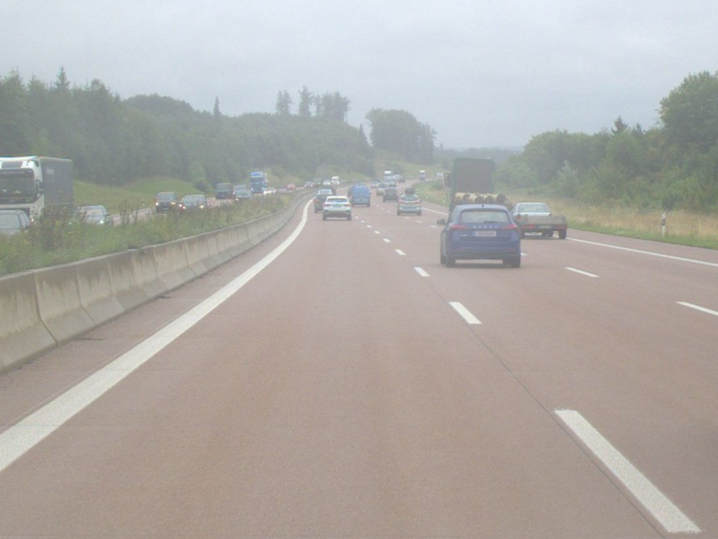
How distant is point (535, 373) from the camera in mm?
19914

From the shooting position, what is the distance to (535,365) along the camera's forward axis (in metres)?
20.9

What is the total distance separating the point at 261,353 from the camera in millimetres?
22332

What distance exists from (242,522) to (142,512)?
699 millimetres

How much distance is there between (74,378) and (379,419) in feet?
13.6

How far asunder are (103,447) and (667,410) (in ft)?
15.6

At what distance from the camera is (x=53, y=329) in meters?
22.1

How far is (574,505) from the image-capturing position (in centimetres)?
1130

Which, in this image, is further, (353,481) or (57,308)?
(57,308)

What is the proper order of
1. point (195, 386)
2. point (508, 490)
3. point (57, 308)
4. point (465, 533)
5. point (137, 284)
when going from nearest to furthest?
point (465, 533) < point (508, 490) < point (195, 386) < point (57, 308) < point (137, 284)

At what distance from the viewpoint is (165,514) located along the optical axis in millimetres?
10915

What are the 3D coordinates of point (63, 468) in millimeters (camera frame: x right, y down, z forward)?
(-1679, 1121, 12768)

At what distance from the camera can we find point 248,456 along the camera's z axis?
1345 centimetres

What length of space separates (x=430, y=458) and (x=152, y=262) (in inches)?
792

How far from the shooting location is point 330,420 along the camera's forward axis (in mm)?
15720

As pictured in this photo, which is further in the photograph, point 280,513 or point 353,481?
point 353,481

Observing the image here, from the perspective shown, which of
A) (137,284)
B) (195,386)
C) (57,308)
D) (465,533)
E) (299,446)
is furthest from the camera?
(137,284)

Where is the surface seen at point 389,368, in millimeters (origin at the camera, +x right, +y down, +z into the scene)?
(273, 896, 20456)

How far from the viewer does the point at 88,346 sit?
2320cm

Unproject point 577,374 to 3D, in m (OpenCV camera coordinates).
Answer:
(1.91, 0.92, 19.60)

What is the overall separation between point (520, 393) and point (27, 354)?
15.4ft

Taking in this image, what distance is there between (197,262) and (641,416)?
25706 millimetres
